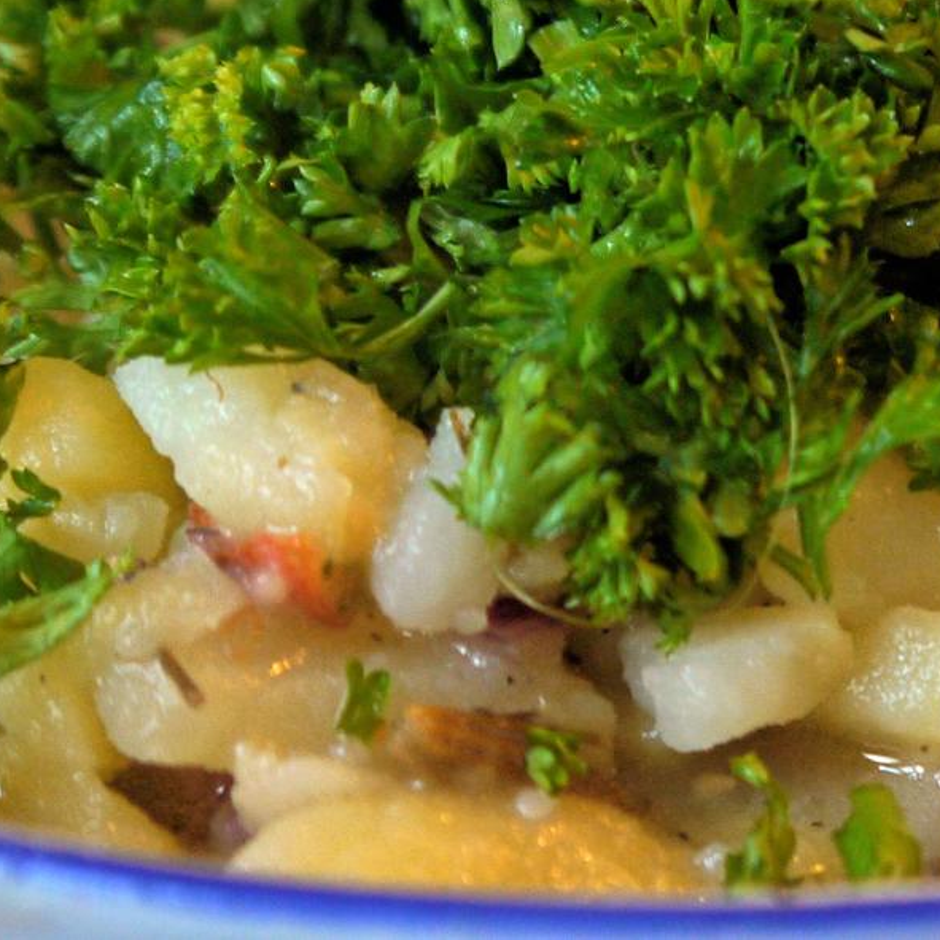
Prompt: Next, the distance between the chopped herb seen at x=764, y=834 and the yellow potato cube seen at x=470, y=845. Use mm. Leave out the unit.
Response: 21

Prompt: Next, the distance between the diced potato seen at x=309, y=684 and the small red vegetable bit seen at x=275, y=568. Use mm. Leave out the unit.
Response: 9

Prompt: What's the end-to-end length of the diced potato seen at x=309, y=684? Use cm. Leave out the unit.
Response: 3.6

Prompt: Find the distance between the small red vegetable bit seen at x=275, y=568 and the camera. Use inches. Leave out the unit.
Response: 8.8

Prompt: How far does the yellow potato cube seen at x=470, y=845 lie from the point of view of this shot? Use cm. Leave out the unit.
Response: 21.3

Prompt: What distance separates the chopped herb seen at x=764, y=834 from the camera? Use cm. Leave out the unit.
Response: 21.0

